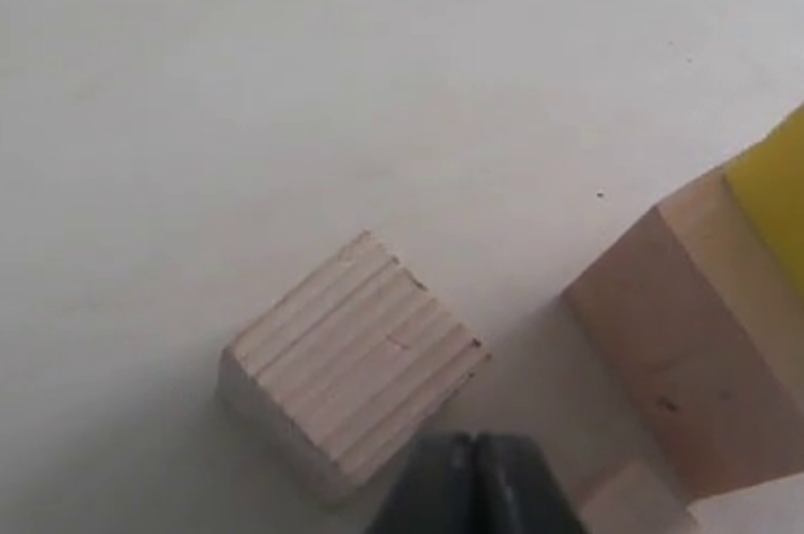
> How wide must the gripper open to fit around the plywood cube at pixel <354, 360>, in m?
Best guess: 0.057 m.
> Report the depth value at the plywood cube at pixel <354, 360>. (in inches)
About 10.6 in from the camera.
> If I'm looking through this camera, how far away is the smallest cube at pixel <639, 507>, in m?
Approximately 0.286 m.
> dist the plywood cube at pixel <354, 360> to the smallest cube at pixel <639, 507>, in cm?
Close to 8.7 cm.
